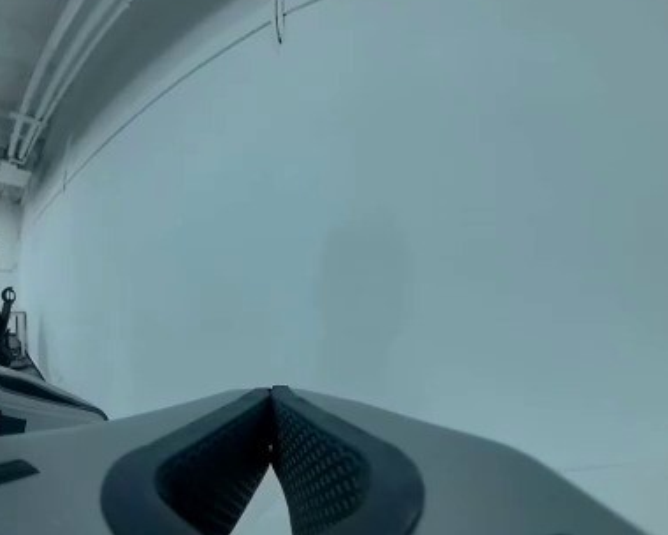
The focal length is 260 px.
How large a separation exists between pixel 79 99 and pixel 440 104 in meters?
3.309

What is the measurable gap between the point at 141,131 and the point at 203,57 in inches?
19.94

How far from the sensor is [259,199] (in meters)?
0.721

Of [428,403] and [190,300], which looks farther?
[190,300]

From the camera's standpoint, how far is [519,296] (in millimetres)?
485

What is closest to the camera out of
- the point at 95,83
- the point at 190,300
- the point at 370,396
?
the point at 370,396

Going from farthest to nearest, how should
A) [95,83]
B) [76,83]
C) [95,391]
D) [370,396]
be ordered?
1. [76,83]
2. [95,83]
3. [95,391]
4. [370,396]

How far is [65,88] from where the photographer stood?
1.117 meters

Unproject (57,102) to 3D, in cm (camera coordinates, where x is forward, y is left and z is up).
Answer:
(119.7, 218.8, 137.6)

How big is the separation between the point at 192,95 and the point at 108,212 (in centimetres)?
82.7

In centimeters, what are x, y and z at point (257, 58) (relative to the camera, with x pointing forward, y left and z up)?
(76.8, 24.0, 75.0)

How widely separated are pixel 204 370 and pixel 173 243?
1.561ft

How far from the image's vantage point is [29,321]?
2.036 meters

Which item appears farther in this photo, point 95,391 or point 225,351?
point 95,391

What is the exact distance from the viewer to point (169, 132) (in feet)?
3.039

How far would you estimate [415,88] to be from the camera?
1.886 ft

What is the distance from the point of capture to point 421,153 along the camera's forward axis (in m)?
0.568

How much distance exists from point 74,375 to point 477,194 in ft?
7.822

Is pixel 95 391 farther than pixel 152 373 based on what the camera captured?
Yes

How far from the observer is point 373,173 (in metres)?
0.607

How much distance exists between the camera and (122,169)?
108.8 cm

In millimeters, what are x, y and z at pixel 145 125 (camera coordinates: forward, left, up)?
(1028, 937, 737)

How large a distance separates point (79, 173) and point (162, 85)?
1191 mm
